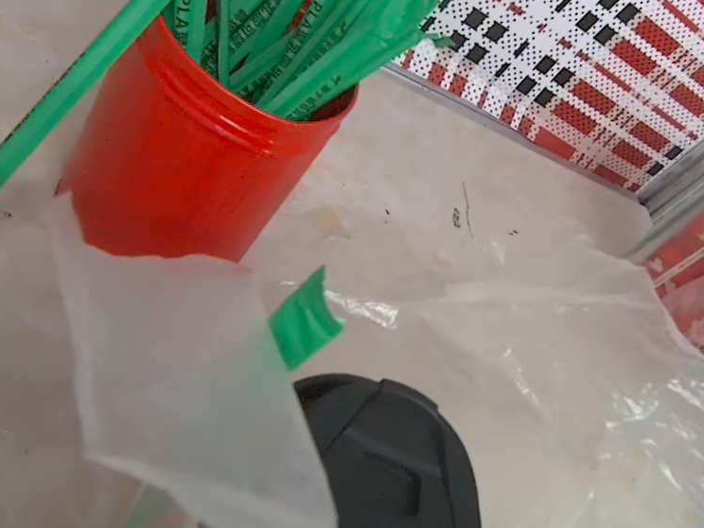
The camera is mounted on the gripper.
Input: Quick one: depth of the point at (x=319, y=128)? Give it in cm. Answer in a sentence.
Output: From the lens, the point at (x=319, y=128) is about 29.9 cm away.
Input: What's the z-distance of the point at (x=79, y=201) from the camera? Give it in cm. Answer in a sentence.
Output: The range from the camera to the point at (x=79, y=201) is 36.1 cm.
Input: checking depth order, the point at (x=385, y=152) or the point at (x=456, y=122) nearer the camera? Answer in a sentence.
Output: Between the point at (x=385, y=152) and the point at (x=456, y=122), the one that comes first in depth is the point at (x=385, y=152).
Input: The point at (x=79, y=201) to the point at (x=456, y=122), how far? Give it in cm. Answer in a sentence.
Output: The actual distance between the point at (x=79, y=201) and the point at (x=456, y=122) is close to 41.2 cm.
Input: Compare the point at (x=272, y=110) with the point at (x=542, y=224): which one is closer to the camera? Answer in a sentence.
Output: From the camera's viewpoint, the closer of the point at (x=272, y=110) and the point at (x=542, y=224) is the point at (x=272, y=110).
Input: Compute the depth of the point at (x=118, y=104) in camera coordinates. Give it in cm. Answer in a sentence.
Output: The point at (x=118, y=104) has a depth from the camera of 31.1 cm.
